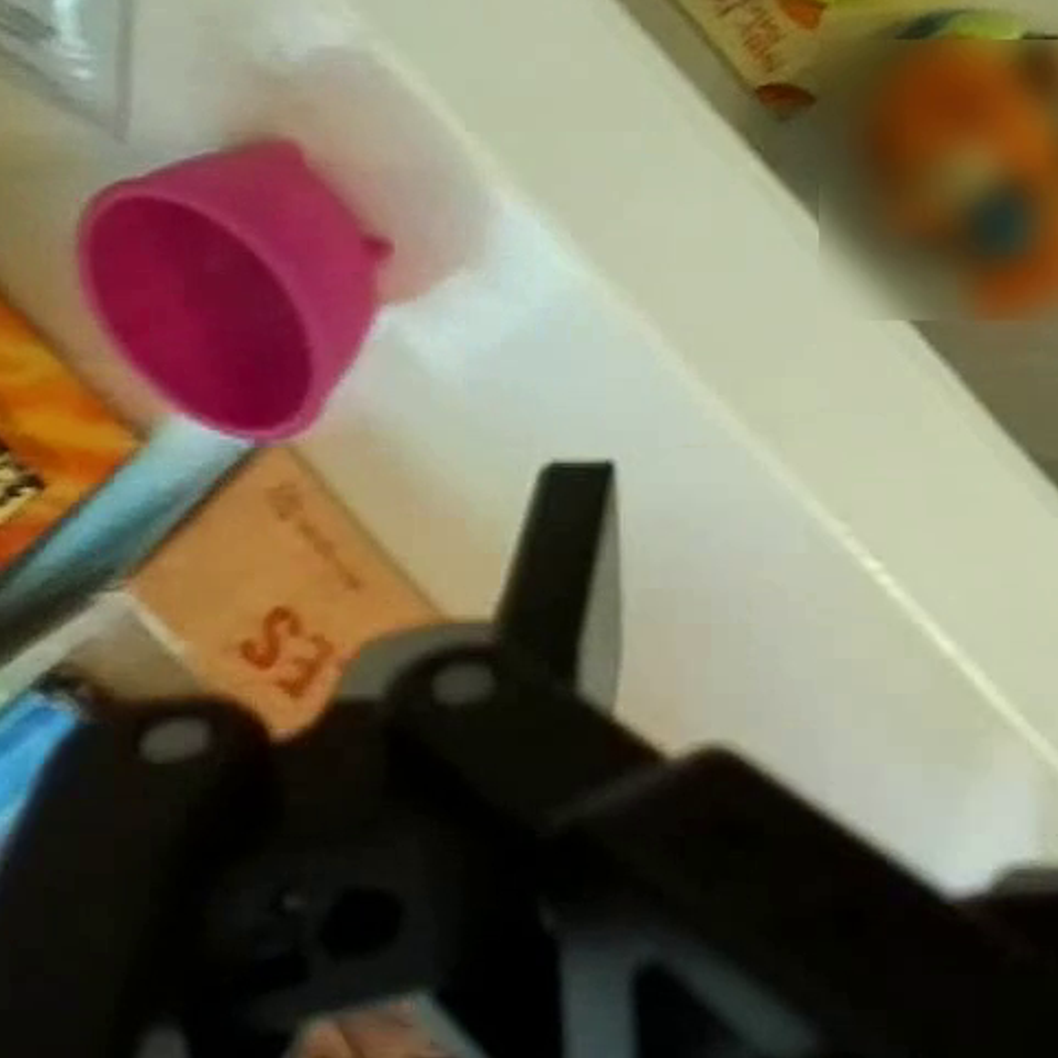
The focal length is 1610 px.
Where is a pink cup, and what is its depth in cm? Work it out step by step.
Pixel: (233, 330)
Opposite edges: (137, 370), (333, 194)
Span in the image = sqrt((333 - 137)^2 + (370 - 194)^2) = 263 px
Physical span: about 5.6 cm
Depth = focal length * physical span / span in the image = 1610 * 5.6 / 263 = 34.3 cm
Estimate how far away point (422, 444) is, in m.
0.363
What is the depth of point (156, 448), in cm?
39.9
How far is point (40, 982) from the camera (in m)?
0.086
